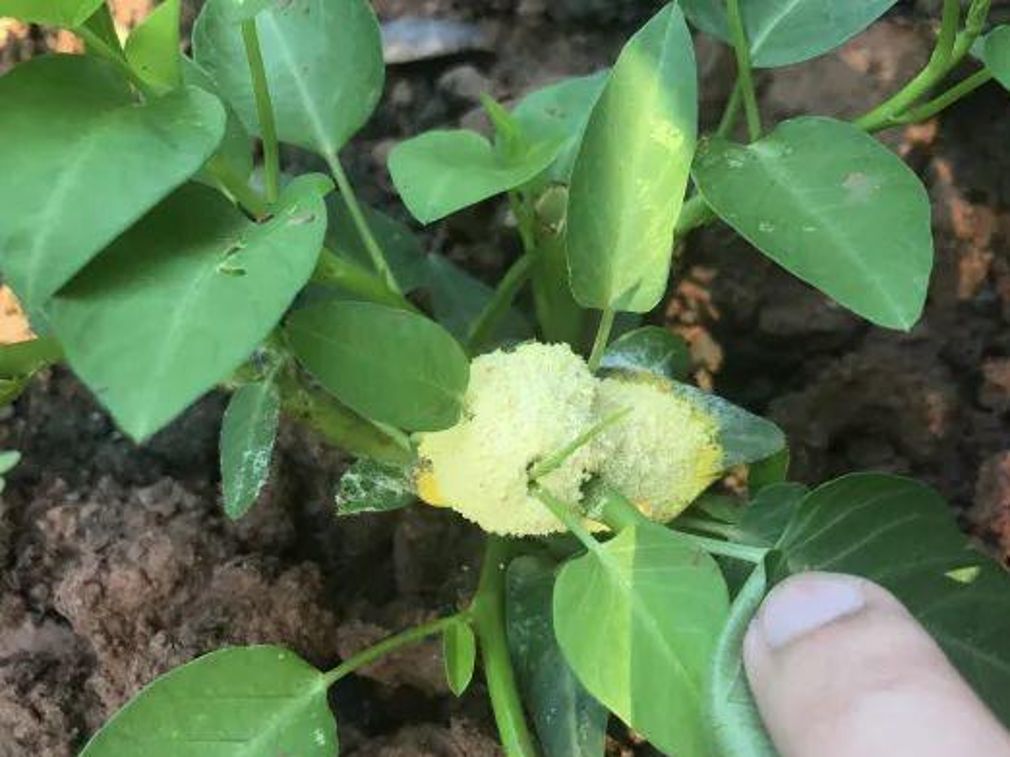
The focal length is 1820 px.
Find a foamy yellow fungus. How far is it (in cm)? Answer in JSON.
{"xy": [564, 440], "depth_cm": 21.8}
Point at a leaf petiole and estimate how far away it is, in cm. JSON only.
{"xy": [264, 109], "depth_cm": 21.4}
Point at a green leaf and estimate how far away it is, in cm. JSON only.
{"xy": [939, 591], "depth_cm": 21.5}
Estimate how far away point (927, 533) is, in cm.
21.4
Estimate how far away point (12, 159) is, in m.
0.18
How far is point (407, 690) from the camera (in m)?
0.25
